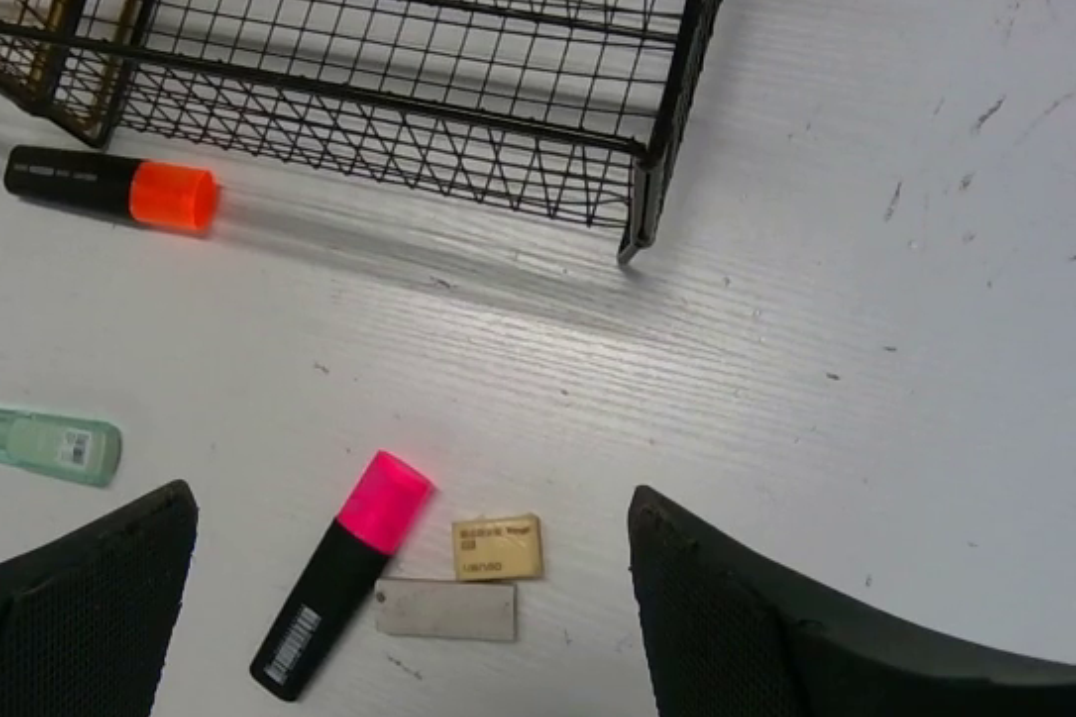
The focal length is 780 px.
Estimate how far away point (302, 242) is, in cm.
33.3
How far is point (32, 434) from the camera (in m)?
0.339
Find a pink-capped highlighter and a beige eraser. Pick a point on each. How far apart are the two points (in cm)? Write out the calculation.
Pink-capped highlighter: pixel (339, 571), depth ≈ 30.0 cm
Beige eraser: pixel (500, 545), depth ≈ 29.1 cm
Difference in the image plane ≈ 6.2 cm
Depth difference = 30.0 - 29.1 = 0.9 cm
Total distance = √(difference in the image plane² + depth difference²) = √(6.2² + 0.9²) = 6.3 cm
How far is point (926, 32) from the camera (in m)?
0.285
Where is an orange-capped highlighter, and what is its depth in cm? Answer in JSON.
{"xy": [111, 189], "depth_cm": 34.0}
